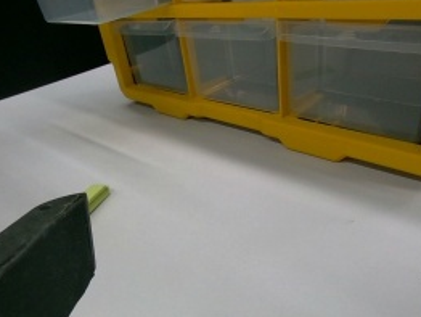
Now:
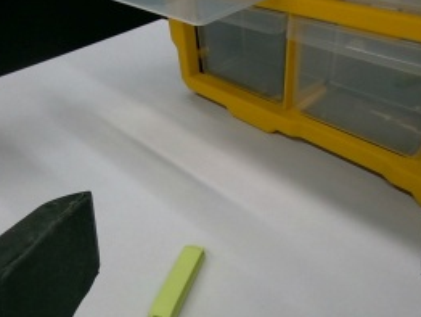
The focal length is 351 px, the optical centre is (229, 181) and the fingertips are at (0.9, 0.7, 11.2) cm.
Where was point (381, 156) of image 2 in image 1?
[255, 115]
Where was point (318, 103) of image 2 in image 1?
[220, 91]
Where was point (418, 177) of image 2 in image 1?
[280, 124]
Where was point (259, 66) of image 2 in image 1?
[171, 67]
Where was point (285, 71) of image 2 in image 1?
[184, 65]
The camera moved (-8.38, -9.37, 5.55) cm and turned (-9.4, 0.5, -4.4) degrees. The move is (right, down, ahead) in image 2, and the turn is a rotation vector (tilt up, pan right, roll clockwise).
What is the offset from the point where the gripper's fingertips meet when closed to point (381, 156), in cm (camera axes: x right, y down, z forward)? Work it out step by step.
Same point in image 1: (255, 115)
Lens distortion: small
With the camera's turn undone = (255, 115) rotated by (9.4, -0.5, 4.4) degrees = (261, 55)
Shift in x = 261 − 381 = -120 px
Pixels from centre = 261 − 229 = 32 px
Depth = (focal length × move right − pixels from centre × move ahead) / shift = (351 × (-8.38) − 32 × 5.55) / (-120) = (-2941.38 − 177.6) / (-120) = -3118.98 / (-120) = 26.0 cm
Right of the camera = (x − centre x) × depth / focal length = (381 − 229) × 26.0 / 351 = 11.3 cm
Down from the camera = (y − centre y) × depth / focal length = (156 − 181) × 26.0 / 351 = -1.9 cm
Offset = (right, down, depth) − fingertips = (11.3, -1.9, 26.0) − (0.9, 0.7, 11.2) = (10.4, -2.6, 14.8) cm
Would closing now pinch that exact spot? no
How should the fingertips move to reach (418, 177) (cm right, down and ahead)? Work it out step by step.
Same point in image 1: (280, 124)
Lens distortion: small
With the camera's turn undone = (280, 124) rotated by (9.4, -0.5, 4.4) degrees = (286, 67)
Shift in x = 286 − 418 = -132 px
Pixels from centre = 286 − 229 = 57 px
Depth = (focal length × move right − pixels from centre × move ahead) / shift = (351 × (-8.38) − 57 × 5.55) / (-132) = (-2941.38 − 316.35) / (-132) = -3257.73 / (-132) = 24.7 cm
Right of the camera = (x − centre x) × depth / focal length = (418 − 229) × 24.7 / 351 = 13.3 cm
Down from the camera = (y − centre y) × depth / focal length = (177 − 181) × 24.7 / 351 = -0.3 cm
Offset = (right, down, depth) − fingertips = (13.3, -0.3, 24.7) − (0.9, 0.7, 11.2) = (12.4, -1.0, 13.5) cm
Would closing now pinch that exact spot? no
